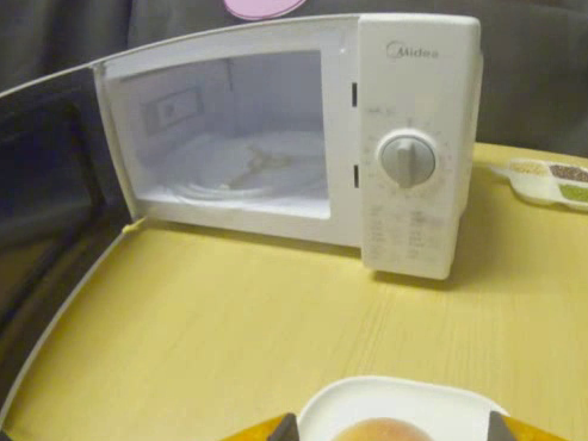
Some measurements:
the surface at (520, 84) camera depth (cm)	55.6
the counter at (587, 327) depth (cm)	23.9
camera depth of the surface at (168, 303) (cm)	35.8
viewer distance to the surface at (154, 47) (cm)	35.2
depth difference (the surface at (583, 58) farther than the surface at (245, 405)) (cm)	22.2
